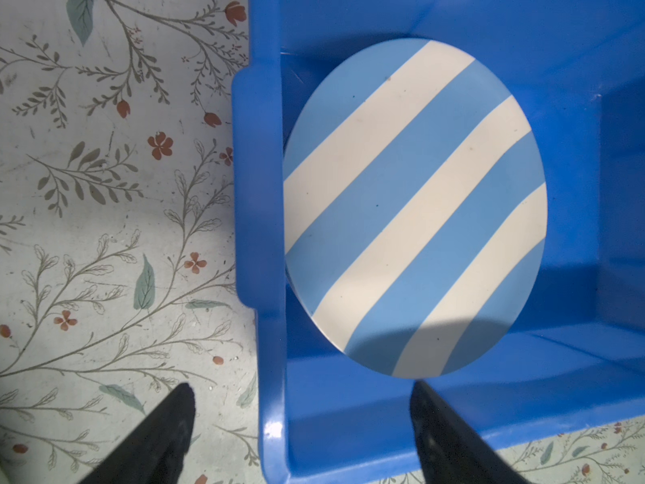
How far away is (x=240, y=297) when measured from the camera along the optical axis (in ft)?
0.350

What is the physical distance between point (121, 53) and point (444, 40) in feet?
0.732

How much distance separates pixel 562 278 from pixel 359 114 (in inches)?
10.23

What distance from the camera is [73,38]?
0.162m

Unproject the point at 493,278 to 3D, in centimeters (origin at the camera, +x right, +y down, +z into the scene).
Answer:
(12.2, 2.4, 20.8)

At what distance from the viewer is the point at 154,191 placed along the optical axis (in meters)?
0.179

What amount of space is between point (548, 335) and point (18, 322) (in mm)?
412

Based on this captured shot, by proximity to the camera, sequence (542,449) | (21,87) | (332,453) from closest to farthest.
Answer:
(332,453) < (21,87) < (542,449)

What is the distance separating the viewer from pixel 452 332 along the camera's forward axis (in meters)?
0.197

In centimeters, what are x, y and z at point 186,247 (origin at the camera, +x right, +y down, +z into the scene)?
(-9.8, 0.3, 18.6)

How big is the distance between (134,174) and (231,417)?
178 millimetres

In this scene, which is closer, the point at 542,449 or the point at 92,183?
the point at 92,183

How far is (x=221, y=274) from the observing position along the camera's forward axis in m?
0.194

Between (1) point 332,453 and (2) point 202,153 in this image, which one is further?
(2) point 202,153

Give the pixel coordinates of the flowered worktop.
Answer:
[59,210]

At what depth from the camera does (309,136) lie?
0.529 ft

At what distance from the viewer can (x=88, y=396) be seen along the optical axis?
17.0cm

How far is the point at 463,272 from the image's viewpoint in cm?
20.1
